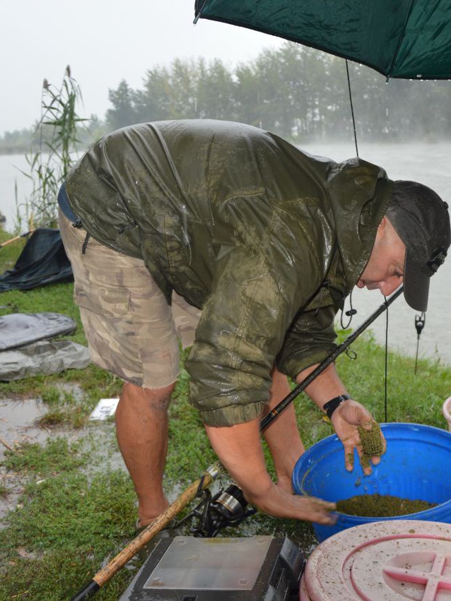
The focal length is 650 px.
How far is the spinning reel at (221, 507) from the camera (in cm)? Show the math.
Edges: (176, 527), (237, 486)
Real size ≈ 22.6 cm
Apparent size = √((237 - 176)² + (527 - 486)²) = 73 px
Distance = focal length · real size / apparent size = 650 · 22.6 / 73 = 201.2 cm
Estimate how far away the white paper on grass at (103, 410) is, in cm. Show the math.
Edges: (88, 419), (119, 399)
Real size ≈ 19.1 cm
Apparent size = √((119 - 88)² + (419 - 399)²) = 37 px
Distance = focal length · real size / apparent size = 650 · 19.1 / 37 = 335.5 cm
